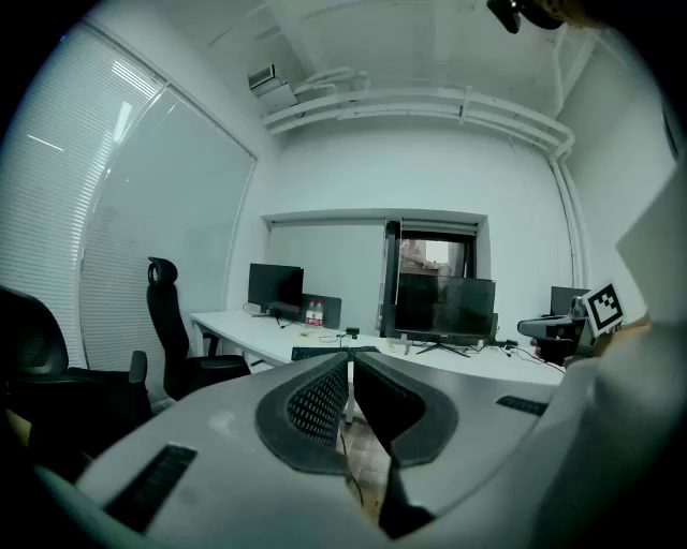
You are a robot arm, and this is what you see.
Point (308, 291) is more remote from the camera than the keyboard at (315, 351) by 0.77 m.
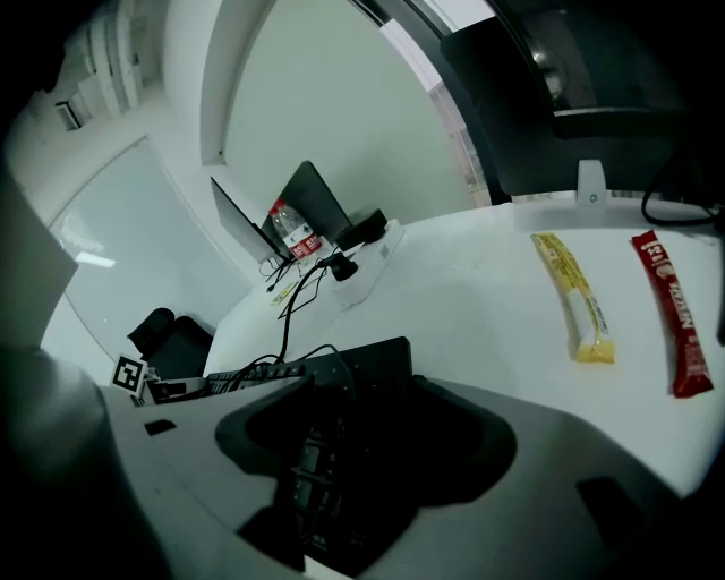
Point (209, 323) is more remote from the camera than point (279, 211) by 0.48 m.
